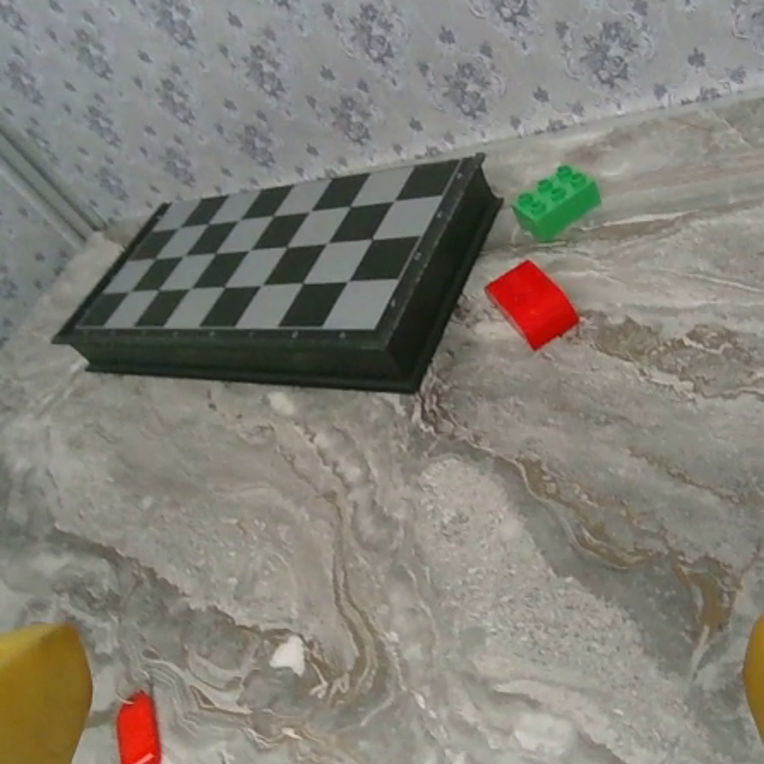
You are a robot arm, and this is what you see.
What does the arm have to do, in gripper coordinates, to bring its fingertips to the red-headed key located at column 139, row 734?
left by 5.5 in / down by 8.9 in / forward by 6.5 in
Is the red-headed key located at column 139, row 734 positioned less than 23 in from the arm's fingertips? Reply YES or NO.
YES
